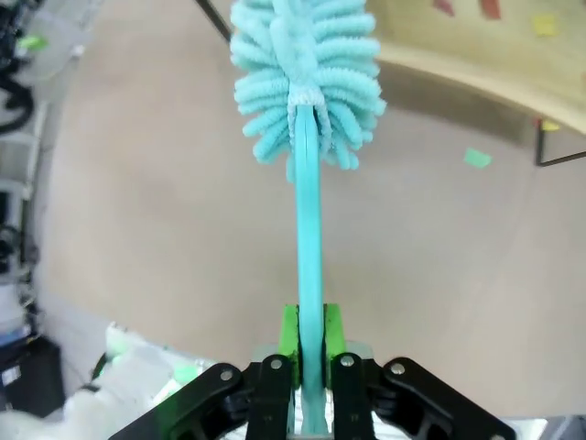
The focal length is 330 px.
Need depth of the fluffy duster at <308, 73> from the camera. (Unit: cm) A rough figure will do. That's 12 cm.
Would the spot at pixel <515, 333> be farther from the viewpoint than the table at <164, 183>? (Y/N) N
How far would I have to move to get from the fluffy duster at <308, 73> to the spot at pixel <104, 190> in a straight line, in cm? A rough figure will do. roughly 51 cm
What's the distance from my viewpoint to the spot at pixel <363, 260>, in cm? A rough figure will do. About 41 cm.
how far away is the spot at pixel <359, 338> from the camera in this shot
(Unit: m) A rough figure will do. The depth is 0.42 m.
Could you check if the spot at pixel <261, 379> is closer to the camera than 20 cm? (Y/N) Y
